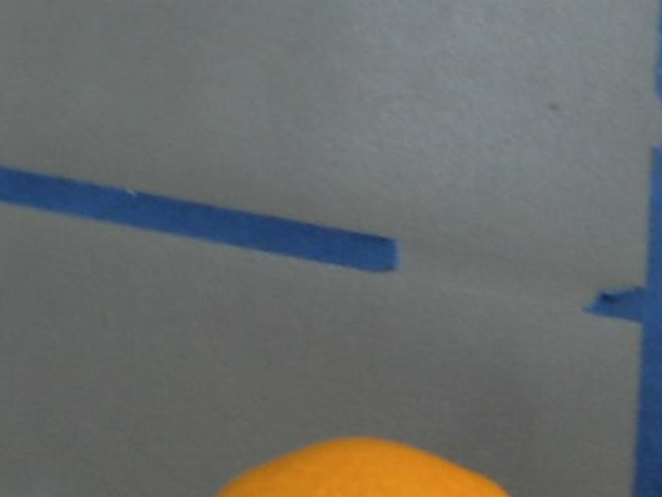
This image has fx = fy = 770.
Question: What's the camera depth reading for the spot at pixel (305, 230)? A rough figure will do.
Answer: around 212 mm

Question: If you stretched a string from the spot at pixel (266, 425) straight to the spot at pixel (659, 389), how long would it be? A rough figure will do.
Answer: around 104 mm

Question: what is distance of the spot at pixel (127, 464) to the camera
A rough figure will do.
Answer: around 199 mm

Question: Estimate depth: the spot at pixel (659, 389). A rough figure will do.
Answer: around 212 mm

